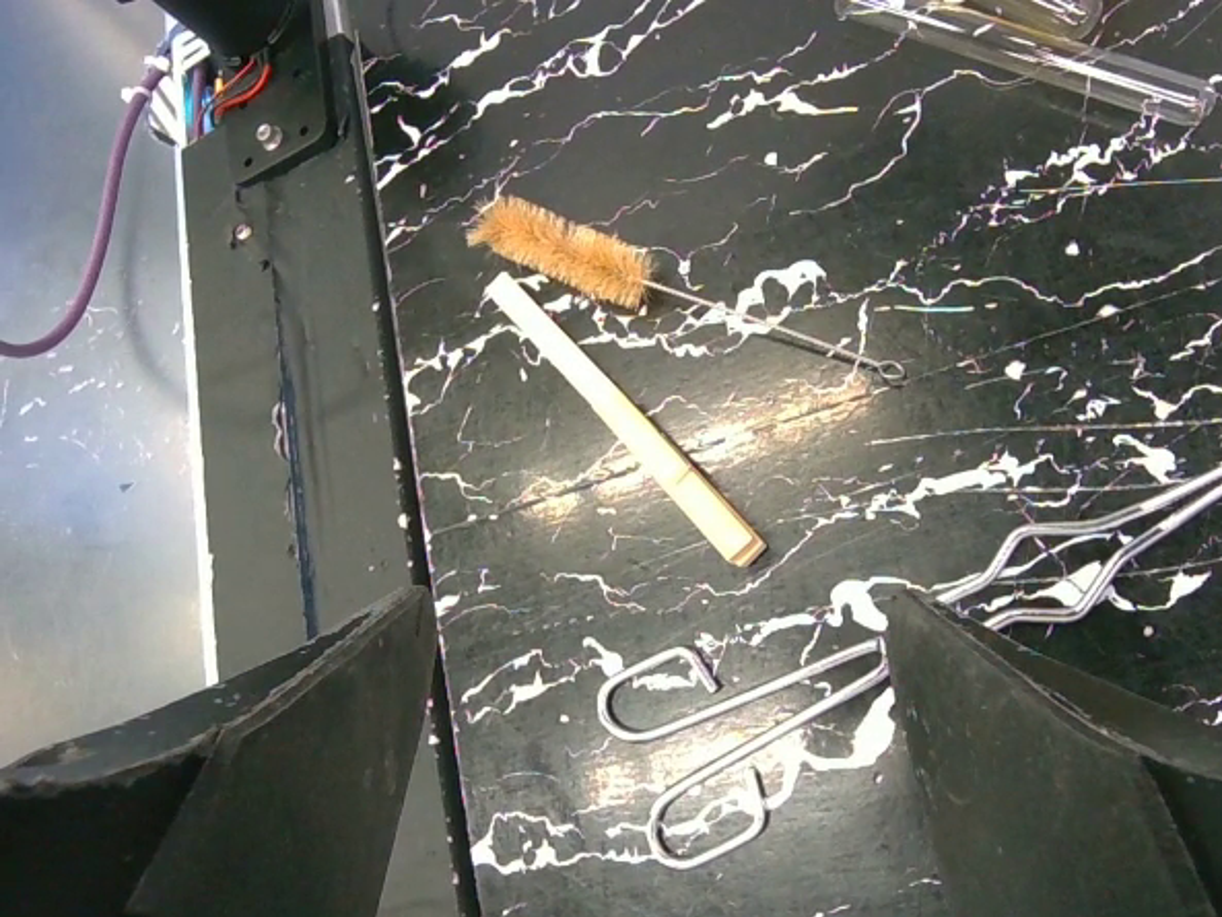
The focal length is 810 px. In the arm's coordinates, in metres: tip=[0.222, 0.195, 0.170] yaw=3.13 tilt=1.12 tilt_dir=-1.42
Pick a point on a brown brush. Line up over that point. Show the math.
Brown brush: at (606, 268)
Spot straight below the gripper: (809, 645)
Gap right in the picture: about -0.075 m
Gap up in the picture: about 0.158 m
Picture right, in the arm's axes = (cos(yaw), sin(yaw)) = (cos(3.13), sin(3.13)) = (-1.000, 0.012)
Picture up, in the arm's axes = (-sin(yaw), cos(yaw)) = (-0.012, -1.000)
Move = gap right * picture right + gap up * picture up = -0.075 * (-1.000, 0.012) + 0.158 * (-0.012, -1.000) = (0.073, -0.159) m
Goal = tip + move = (0.222, 0.195) + (0.073, -0.159) = (0.295, 0.036) m
Length of the move = sqrt(0.073^2 + (-0.159)^2) = 0.175 m
Lined up before the move (within 0.02 m)? 0.175 >= 0.02, so no
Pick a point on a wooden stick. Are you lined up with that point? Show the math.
Wooden stick: at (662, 458)
Spot straight below the gripper: (809, 645)
Gap right in the picture: about -0.051 m
Gap up in the picture: about 0.072 m
Picture right, in the arm's axes = (cos(yaw), sin(yaw)) = (cos(3.13), sin(3.13)) = (-1.000, 0.012)
Picture up, in the arm's axes = (-sin(yaw), cos(yaw)) = (-0.012, -1.000)
Move = gap right * picture right + gap up * picture up = -0.051 * (-1.000, 0.012) + 0.072 * (-0.012, -1.000) = (0.050, -0.073) m
Goal = tip + move = (0.222, 0.195) + (0.050, -0.073) = (0.272, 0.122) m
Length of the move = sqrt(0.050^2 + (-0.073)^2) = 0.088 m
Lined up (within 0.02 m)? 0.088 >= 0.02, so no
